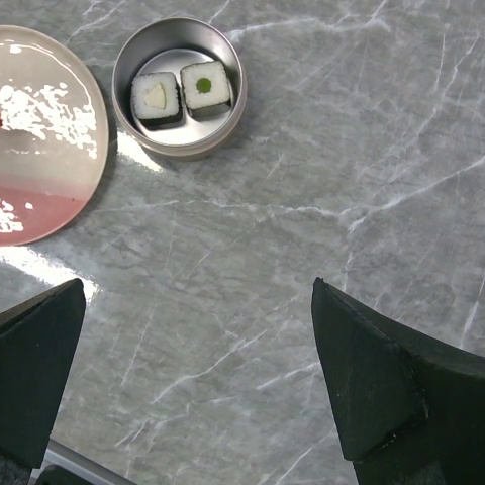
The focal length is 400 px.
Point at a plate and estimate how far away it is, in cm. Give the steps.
Location: (5, 187)
Edge pixels: (0, 26), (0, 245)
Apparent size = 245 - 26 = 219 px
Real size ≈ 20.8 cm
Distance from the camera = focal length × real size / apparent size = 400 × 20.8 / 219 = 38.0 cm
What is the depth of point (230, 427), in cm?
38.4
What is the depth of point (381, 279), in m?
0.38
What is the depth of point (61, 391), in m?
0.13
